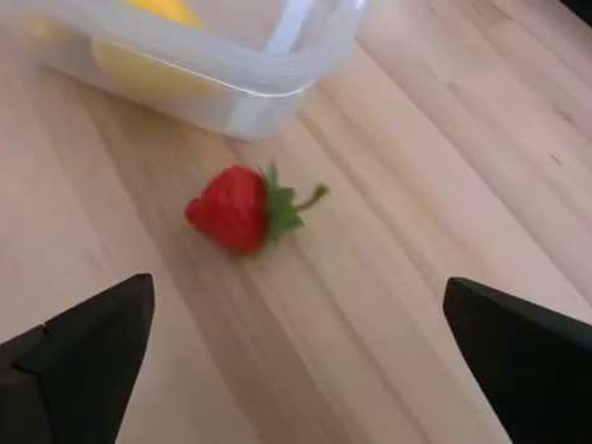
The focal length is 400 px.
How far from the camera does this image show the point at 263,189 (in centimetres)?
14.8

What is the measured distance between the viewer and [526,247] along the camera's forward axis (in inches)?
7.19

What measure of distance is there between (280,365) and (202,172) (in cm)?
8.7

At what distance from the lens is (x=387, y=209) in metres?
0.180

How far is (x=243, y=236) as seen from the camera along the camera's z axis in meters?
0.146

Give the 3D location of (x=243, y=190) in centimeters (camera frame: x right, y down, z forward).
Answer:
(-1.9, -1.1, 14.3)

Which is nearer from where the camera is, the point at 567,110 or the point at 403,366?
the point at 403,366

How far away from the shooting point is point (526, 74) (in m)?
0.228

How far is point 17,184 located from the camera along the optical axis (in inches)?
6.21

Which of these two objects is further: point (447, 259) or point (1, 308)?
point (447, 259)

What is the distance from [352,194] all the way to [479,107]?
8.8 centimetres

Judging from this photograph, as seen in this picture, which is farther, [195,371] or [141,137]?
[141,137]

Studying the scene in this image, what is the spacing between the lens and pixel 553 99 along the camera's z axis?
0.730 feet

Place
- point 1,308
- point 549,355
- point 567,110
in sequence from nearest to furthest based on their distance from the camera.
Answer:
point 549,355 < point 1,308 < point 567,110

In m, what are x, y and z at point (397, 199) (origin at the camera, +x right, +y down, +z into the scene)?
(0.045, -0.010, 0.183)

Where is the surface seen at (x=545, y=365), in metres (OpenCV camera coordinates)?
(0.048, 0.028, 0.081)

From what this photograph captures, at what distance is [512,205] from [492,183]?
1.3cm

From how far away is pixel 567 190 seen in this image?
199mm

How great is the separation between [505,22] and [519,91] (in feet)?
0.169

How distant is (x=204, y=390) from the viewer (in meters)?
0.138

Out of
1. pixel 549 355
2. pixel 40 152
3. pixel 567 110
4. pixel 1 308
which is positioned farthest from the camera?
pixel 567 110

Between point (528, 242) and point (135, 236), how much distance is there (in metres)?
0.168
